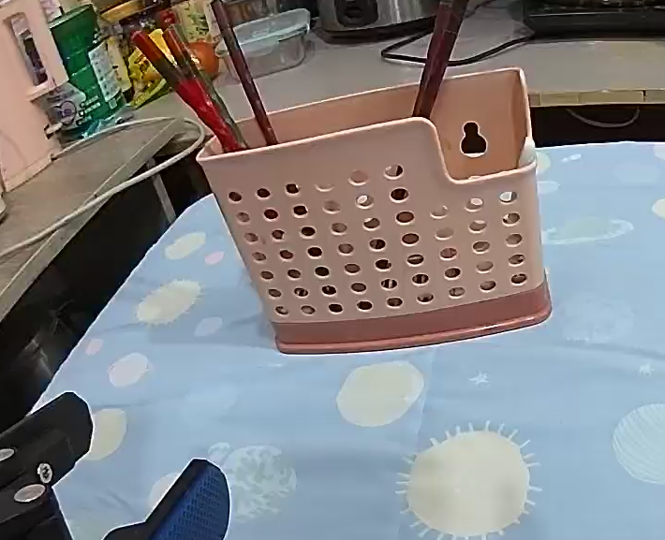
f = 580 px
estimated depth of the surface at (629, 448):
247 mm.
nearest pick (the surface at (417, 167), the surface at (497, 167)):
The surface at (417, 167).
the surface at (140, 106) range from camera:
950 mm.
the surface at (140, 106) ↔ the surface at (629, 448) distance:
932 mm.
